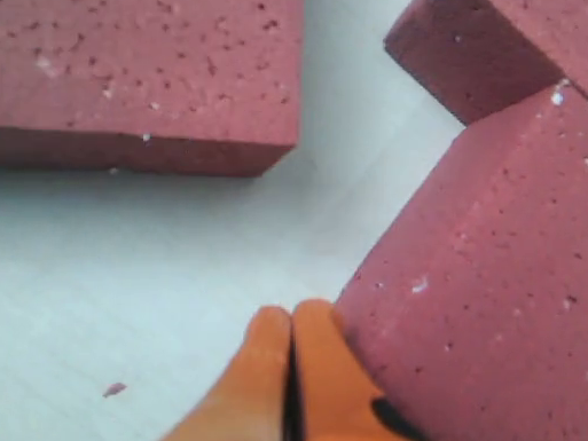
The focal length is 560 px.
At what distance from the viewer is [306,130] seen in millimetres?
172

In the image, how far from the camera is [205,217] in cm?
16.3

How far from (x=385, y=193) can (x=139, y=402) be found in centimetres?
9.3

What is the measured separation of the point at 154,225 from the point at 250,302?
0.035 meters

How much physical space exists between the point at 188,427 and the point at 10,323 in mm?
96

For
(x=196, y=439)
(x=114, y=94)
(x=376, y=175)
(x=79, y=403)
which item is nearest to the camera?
(x=196, y=439)

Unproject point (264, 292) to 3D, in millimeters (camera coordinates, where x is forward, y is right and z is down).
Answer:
(165, -9, 21)

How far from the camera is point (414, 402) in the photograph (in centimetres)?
11.5

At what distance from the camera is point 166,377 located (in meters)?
0.157

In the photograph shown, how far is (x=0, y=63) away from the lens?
108 mm

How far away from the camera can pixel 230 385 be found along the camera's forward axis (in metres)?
0.085

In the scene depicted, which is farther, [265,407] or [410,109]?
[410,109]

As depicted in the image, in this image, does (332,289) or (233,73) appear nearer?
(233,73)

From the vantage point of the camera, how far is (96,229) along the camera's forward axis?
0.156 meters

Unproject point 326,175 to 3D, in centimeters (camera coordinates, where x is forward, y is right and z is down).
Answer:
(17.3, 1.0, -1.4)

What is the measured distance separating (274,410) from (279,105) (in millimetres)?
67

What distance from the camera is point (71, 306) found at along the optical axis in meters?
0.153
